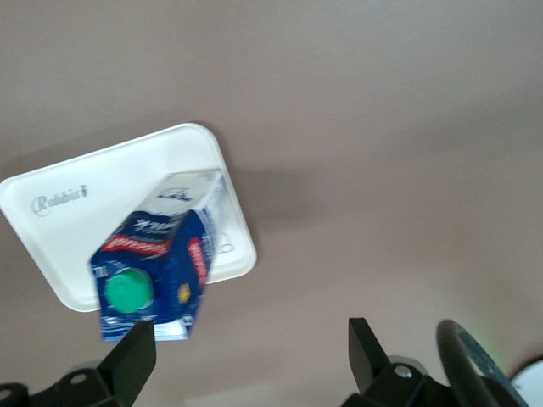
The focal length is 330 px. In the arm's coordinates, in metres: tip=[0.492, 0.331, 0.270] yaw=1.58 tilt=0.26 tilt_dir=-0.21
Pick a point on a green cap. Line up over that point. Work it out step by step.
Green cap: at (129, 290)
Where the gripper would land: (275, 174)
Offset right in the picture ≈ -0.097 m
Offset up in the picture ≈ -0.029 m
Picture right, in the arm's axes = (cos(yaw), sin(yaw)) = (cos(1.58), sin(1.58)) = (-0.009, 1.000)
Picture up, in the arm's axes = (-sin(yaw), cos(yaw)) = (-1.000, -0.009)
Move = offset right * picture right + offset up * picture up = -0.097 * (-0.009, 1.000) + (-0.029) * (-1.000, -0.009) = (0.030, -0.097) m
New position = tip + move = (0.492, 0.331) + (0.030, -0.097) = (0.522, 0.234) m
Length of the move = sqrt(0.030^2 + (-0.097)^2) = 0.102 m
Lined up to begin with (within 0.02 m)? 0.102 >= 0.02, so no
